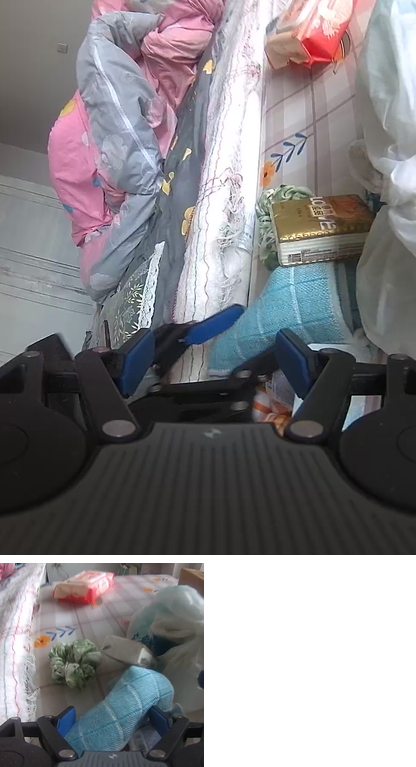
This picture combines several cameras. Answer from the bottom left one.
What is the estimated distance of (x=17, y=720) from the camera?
85 mm

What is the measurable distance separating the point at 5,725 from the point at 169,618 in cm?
23.1

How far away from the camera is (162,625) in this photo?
0.21m

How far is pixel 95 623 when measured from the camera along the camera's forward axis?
324mm

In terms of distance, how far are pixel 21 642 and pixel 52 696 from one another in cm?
9.7

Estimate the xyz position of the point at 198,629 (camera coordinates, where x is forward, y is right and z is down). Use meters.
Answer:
(0.172, 0.128, -0.049)

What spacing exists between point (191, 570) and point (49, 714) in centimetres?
45.9

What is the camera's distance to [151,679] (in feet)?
0.48

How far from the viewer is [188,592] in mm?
201

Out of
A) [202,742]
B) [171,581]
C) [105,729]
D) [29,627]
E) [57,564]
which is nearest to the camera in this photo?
[202,742]

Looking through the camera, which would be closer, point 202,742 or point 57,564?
point 202,742

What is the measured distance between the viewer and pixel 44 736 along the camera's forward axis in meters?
0.07

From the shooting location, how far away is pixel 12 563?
0.65 meters

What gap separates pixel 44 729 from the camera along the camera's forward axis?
7.9 cm

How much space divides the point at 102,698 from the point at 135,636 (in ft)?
0.44

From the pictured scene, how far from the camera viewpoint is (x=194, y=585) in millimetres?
278

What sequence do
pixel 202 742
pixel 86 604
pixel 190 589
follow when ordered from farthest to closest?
1. pixel 86 604
2. pixel 190 589
3. pixel 202 742

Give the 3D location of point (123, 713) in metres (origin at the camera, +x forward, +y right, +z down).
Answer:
(0.124, 0.018, 0.041)

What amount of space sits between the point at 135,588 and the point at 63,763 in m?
0.51

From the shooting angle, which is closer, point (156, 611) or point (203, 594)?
point (156, 611)

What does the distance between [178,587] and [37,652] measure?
27.8cm

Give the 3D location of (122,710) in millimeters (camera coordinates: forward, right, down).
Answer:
(125, 18, 38)

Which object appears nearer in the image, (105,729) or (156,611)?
(105,729)
